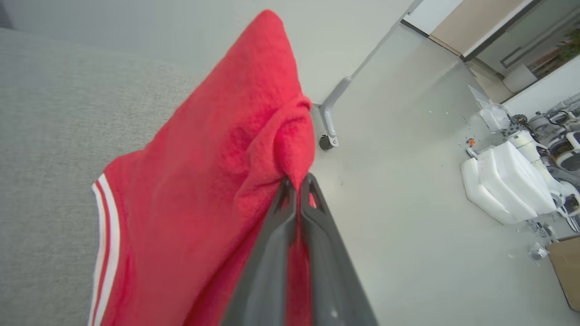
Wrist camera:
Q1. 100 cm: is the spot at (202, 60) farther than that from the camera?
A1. No

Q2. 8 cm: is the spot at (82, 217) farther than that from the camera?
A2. Yes

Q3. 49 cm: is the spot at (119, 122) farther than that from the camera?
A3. No

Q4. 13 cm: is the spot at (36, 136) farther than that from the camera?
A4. Yes

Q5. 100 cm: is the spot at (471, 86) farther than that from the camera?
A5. Yes

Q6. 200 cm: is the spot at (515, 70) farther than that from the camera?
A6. Yes

